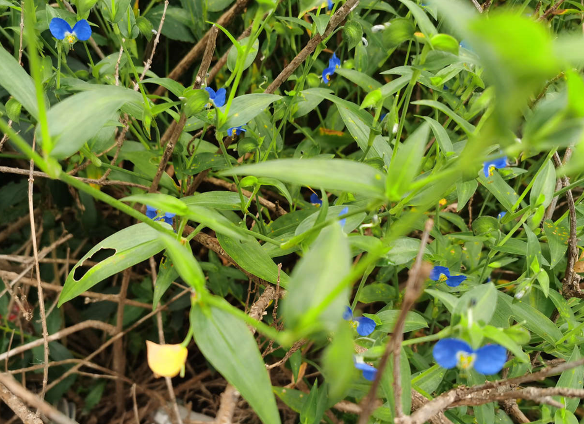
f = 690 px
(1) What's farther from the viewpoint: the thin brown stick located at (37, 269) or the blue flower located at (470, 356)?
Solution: The thin brown stick
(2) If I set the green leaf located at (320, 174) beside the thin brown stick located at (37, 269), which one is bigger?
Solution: The thin brown stick
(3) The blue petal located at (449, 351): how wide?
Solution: Approx. 0.5 inches
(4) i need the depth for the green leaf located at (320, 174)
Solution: Approx. 8.2 inches
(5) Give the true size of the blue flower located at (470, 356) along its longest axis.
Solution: Approx. 0.9 inches
